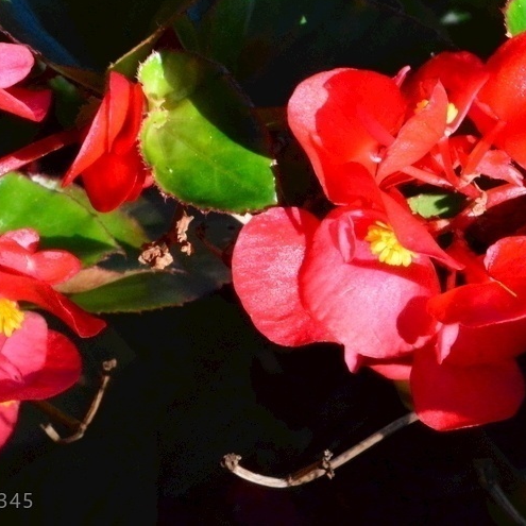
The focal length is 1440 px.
What's the extra depth of the thin branch at 320,464 beyond the pair of petals at 113,148? Roughly is fine. 0.04 m
I'd like to know the distance between the green leaf at 305,33 and the spot at pixel 289,232. Roughly is fine. 0.03 m
Which is nearer in depth, the spot at pixel 261,402 or the spot at pixel 365,109? the spot at pixel 365,109
Range to the green leaf at 305,33? Roughly is fine. 0.20 m
What's the as-the-crow-flies distance from the pair of petals at 113,148 to the thin branch at 320,464? Roughly is fine. 0.07 m
How far away does the spot at pixel 289,232 sit from the point where this was shot? Roughly is fine. 0.19 m
